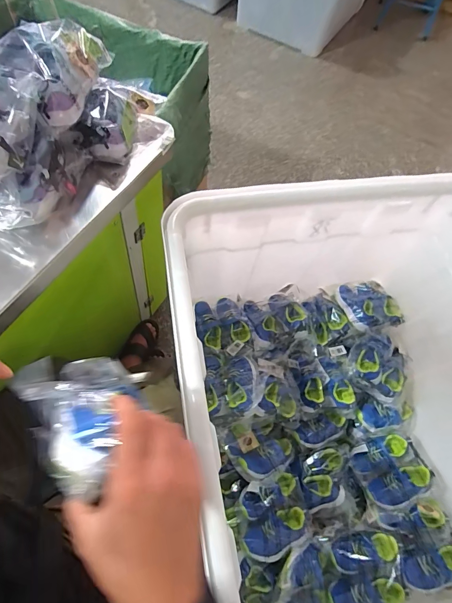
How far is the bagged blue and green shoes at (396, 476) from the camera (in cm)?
88.0
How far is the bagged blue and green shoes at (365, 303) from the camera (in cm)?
98.4
